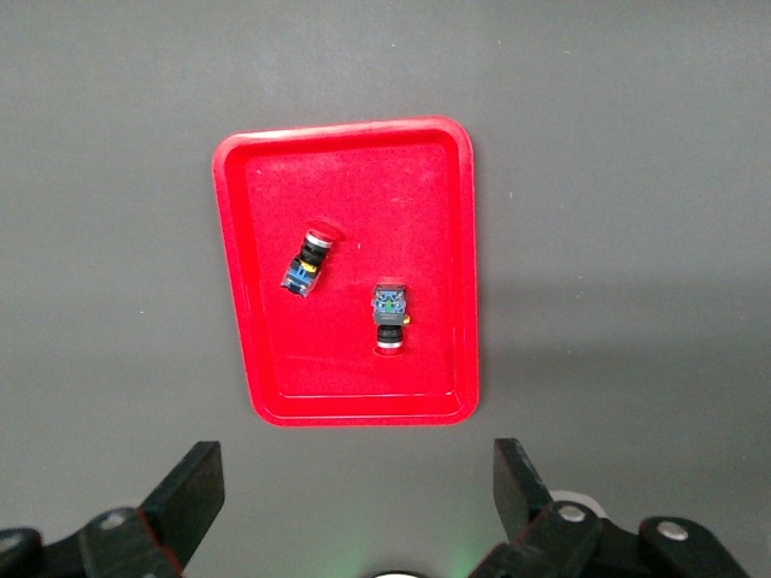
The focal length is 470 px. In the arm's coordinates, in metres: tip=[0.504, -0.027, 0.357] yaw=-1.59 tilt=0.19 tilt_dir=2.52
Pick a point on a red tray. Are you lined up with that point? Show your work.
Red tray: pixel (387, 183)
Spot straight below the gripper: (414, 271)
Gap right in the image ~ -0.029 m
Gap up in the image ~ 0.094 m
Image right, in the arm's axes = (cos(yaw), sin(yaw)) = (cos(-1.59), sin(-1.59)) = (-0.019, -1.000)
Image up, in the arm's axes = (-sin(yaw), cos(yaw)) = (1.000, -0.019)
Move = gap right * image right + gap up * image up = -0.029 * (-0.019, -1.000) + 0.094 * (1.000, -0.019) = (0.095, 0.027) m
Goal = tip + move = (0.504, -0.027) + (0.095, 0.027) = (0.599, 0.000) m
Length of the move = sqrt(0.095**2 + 0.027**2) = 0.099 m
Lined up (within 0.02 m)? 0.099 >= 0.02, so no
